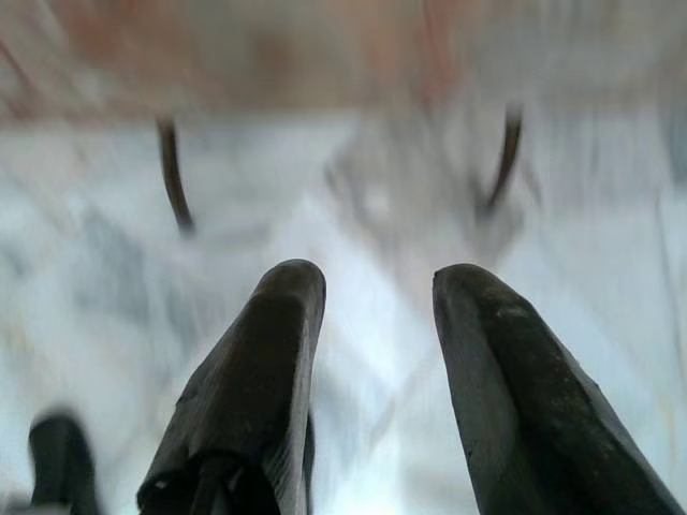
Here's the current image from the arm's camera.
Operator: Which of the two, the point at [490, 86] or the point at [187, 245], is further from the camera?
Robot: the point at [187, 245]
Operator: i need the depth for the point at [162, 263]
Robot: 65.6 cm
Operator: Camera-to-point at [152, 297] range?
Robot: 64.6 cm
Operator: What is the depth value of the point at [441, 446]?
Robot: 62.9 cm
Operator: How much distance separates the camera from the point at [377, 221]?
Robot: 68.7 cm
Operator: Measure the point at [490, 86] to the point at [377, 221], straight line.
Robot: 31.2 cm
Operator: Straight-line distance, the point at [162, 263] to the point at [369, 390]?
Robot: 36.5 cm
